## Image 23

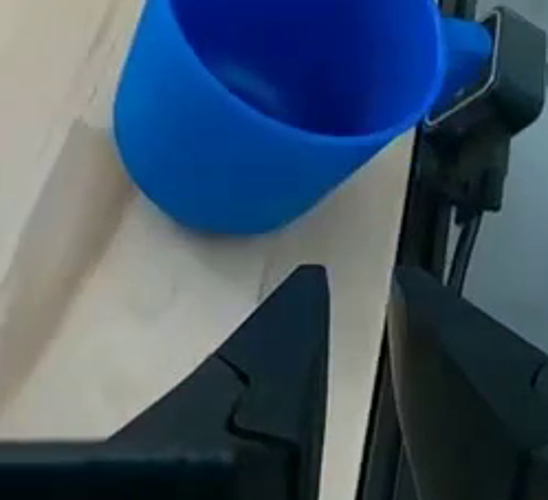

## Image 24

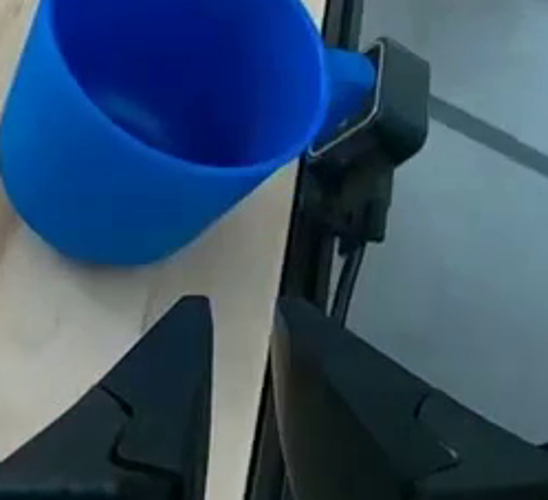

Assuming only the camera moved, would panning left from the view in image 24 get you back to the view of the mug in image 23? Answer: yes
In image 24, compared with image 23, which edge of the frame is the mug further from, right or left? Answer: right
